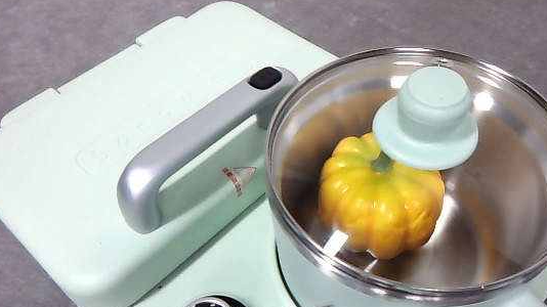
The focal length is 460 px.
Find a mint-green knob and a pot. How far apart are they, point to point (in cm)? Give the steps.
Mint-green knob: pixel (426, 129), depth ~ 20.1 cm
Pot: pixel (422, 302), depth ~ 19.6 cm
Offset across the image ~ 7.4 cm
Depth offset = 20.1 - 19.6 = 0.5 cm
Distance = sqrt(offset across the image**2 + depth offset**2) = sqrt(7.4**2 + 0.5**2) = 7.4 cm
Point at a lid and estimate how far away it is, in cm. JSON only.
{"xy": [506, 215], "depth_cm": 26.7}
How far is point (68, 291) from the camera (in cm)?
26.9
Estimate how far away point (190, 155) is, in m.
0.266
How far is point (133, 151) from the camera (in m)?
0.312
